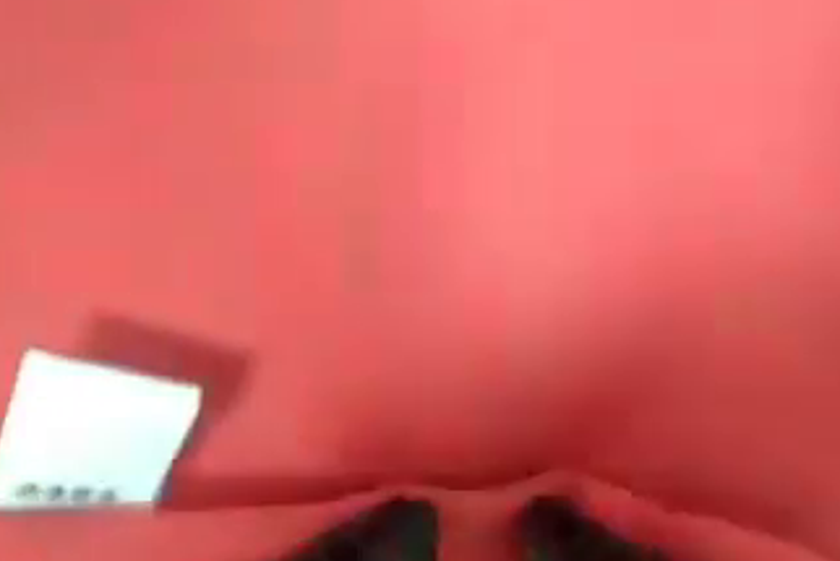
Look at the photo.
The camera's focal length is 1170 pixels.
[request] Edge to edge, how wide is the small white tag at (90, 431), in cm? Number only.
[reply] 1.6
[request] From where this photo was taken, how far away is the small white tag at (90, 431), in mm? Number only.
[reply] 119
